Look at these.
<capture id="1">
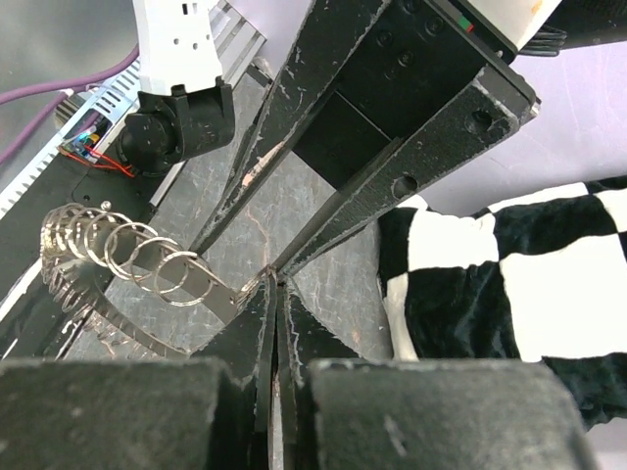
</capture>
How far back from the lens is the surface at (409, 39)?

Roughly 0.139 m.

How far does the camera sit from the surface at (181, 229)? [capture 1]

Roughly 0.493 m.

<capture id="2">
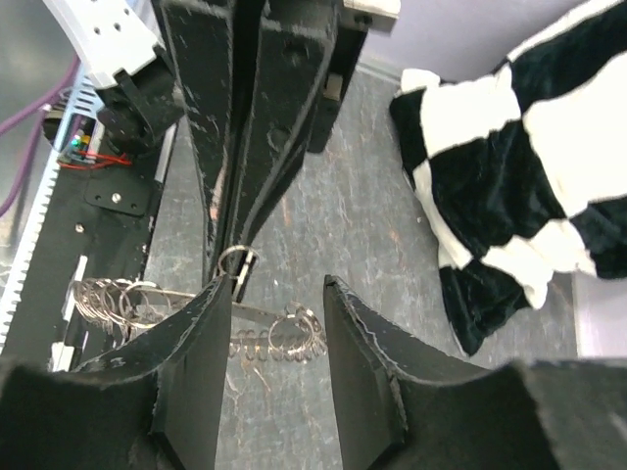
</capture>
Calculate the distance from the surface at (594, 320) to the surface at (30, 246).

Roughly 0.845 m.

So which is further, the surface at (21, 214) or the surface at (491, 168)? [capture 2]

The surface at (491, 168).

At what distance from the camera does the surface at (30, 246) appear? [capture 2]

Roughly 0.430 m.

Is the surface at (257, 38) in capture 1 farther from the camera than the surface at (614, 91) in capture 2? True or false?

True.

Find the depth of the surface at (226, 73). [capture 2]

Roughly 0.134 m.

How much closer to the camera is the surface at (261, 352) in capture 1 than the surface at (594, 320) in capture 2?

0.662 m.

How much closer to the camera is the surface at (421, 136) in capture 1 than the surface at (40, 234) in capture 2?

0.291 m.

